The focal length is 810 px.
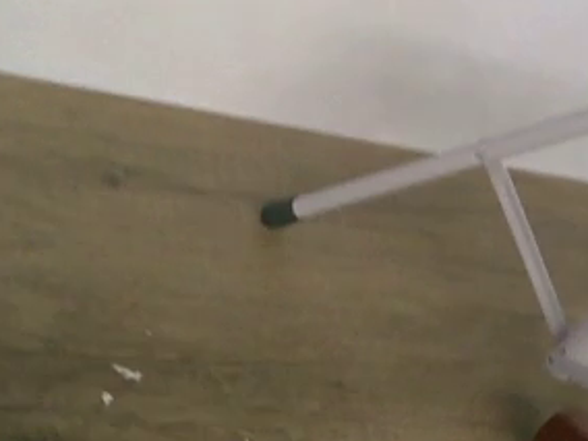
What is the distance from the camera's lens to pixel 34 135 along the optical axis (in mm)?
523

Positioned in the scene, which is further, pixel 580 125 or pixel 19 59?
pixel 19 59

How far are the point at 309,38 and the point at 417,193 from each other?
0.15 metres

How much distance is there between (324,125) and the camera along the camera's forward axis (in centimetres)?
64.9

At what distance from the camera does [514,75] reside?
2.119 ft

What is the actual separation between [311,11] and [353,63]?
0.06 meters

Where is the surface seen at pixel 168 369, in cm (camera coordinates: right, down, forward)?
(-6.7, 7.9, 43.8)

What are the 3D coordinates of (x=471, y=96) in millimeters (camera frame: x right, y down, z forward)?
(143, -101, 655)

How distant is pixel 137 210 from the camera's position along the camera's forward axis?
511 millimetres

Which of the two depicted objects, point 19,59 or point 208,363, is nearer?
point 208,363

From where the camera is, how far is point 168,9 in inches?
21.48

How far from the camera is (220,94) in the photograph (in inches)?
23.87

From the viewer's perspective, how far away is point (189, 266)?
495 millimetres

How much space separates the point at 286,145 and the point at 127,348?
237 mm

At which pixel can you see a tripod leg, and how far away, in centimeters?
(504, 152), 44.6 centimeters

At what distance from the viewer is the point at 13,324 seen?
420mm

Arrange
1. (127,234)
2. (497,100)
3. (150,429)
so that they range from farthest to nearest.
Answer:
(497,100) → (127,234) → (150,429)

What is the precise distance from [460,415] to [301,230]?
158mm
